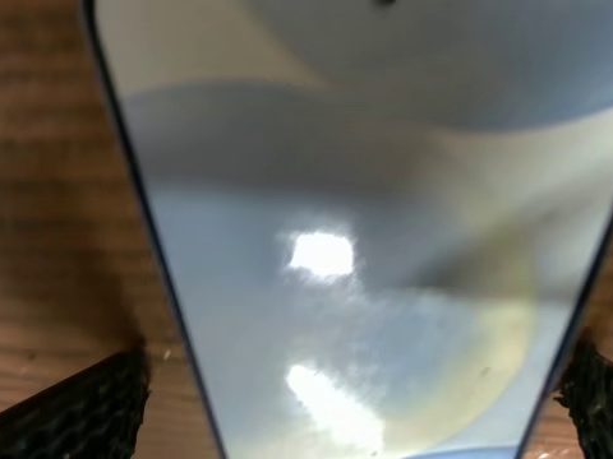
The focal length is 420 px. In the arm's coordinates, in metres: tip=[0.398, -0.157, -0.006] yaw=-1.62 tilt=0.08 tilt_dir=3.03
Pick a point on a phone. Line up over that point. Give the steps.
Phone: at (386, 147)
Spot straight below the gripper: (342, 372)
Gap right in the image ≈ 0.006 m
Gap up in the image ≈ 0.054 m
Image right, in the arm's axes = (cos(yaw), sin(yaw)) = (cos(-1.62), sin(-1.62)) = (-0.049, -0.999)
Image up, in the arm's axes = (-sin(yaw), cos(yaw)) = (0.999, -0.049)
Move = gap right · image right + gap up · image up = 0.006 · (-0.049, -0.999) + 0.054 · (0.999, -0.049) = (0.054, -0.009) m
Goal = tip + move = (0.398, -0.157) + (0.054, -0.009) = (0.452, -0.166) m
Distance to move = √(0.054² + (-0.009)²) = 0.055 m
Lined up before moving (within 0.02 m)? 0.055 ≥ 0.02, so no
